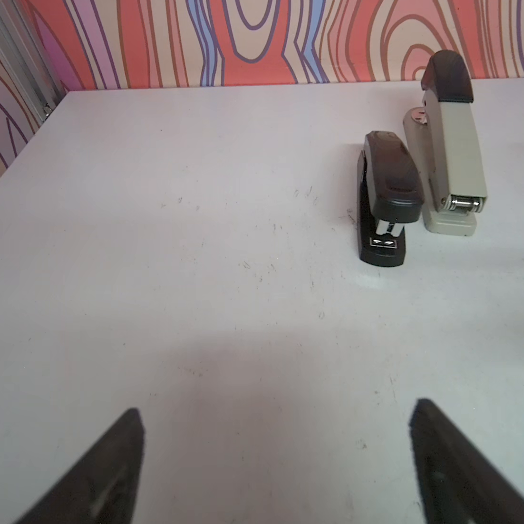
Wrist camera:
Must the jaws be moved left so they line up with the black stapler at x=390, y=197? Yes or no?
No

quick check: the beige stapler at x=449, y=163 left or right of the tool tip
Right, no doubt.

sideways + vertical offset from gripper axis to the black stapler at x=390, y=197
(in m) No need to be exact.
It's 0.07 m right and 0.03 m up in the gripper's frame.

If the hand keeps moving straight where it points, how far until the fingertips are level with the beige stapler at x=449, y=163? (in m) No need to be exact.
Something like 0.15 m.

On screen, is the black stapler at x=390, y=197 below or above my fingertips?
In the photo, the black stapler at x=390, y=197 is above the fingertips.

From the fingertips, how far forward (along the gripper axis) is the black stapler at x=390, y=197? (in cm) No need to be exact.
Approximately 11 cm.

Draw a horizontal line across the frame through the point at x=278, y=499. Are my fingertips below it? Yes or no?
No.

